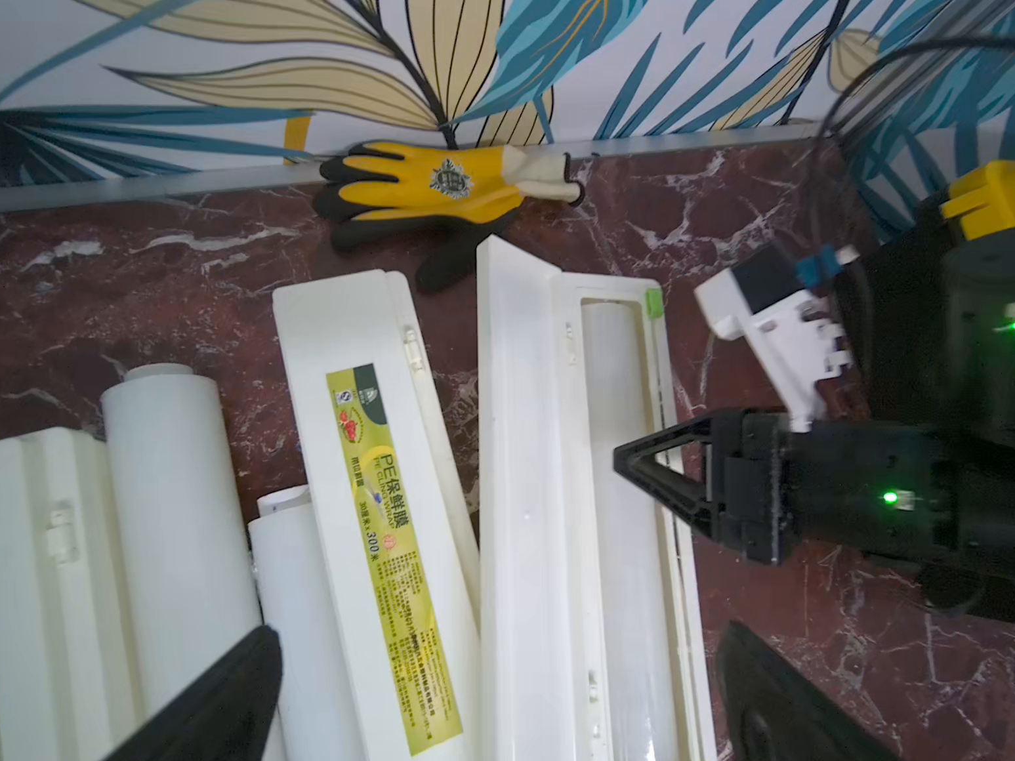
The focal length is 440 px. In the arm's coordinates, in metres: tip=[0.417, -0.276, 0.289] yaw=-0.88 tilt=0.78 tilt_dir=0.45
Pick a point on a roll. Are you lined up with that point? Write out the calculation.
Roll: at (624, 544)
Going straight down, the gripper lands at: (428, 571)
Error right in the image ≈ 0.136 m
Error up in the image ≈ 0.012 m
Image right, in the arm's axes = (cos(yaw), sin(yaw)) = (cos(-0.88), sin(-0.88)) = (0.637, -0.771)
Image up, in the arm's axes = (-sin(yaw), cos(yaw)) = (0.771, 0.637)
Move = error right · image right + error up · image up = 0.136 · (0.637, -0.771) + 0.012 · (0.771, 0.637) = (0.096, -0.097) m
Target = tip + move = (0.417, -0.276) + (0.096, -0.097) = (0.513, -0.373) m
Length of the move = √(0.096² + (-0.097)²) = 0.136 m
Lined up (within 0.02 m)? 0.136 ≥ 0.02, so no
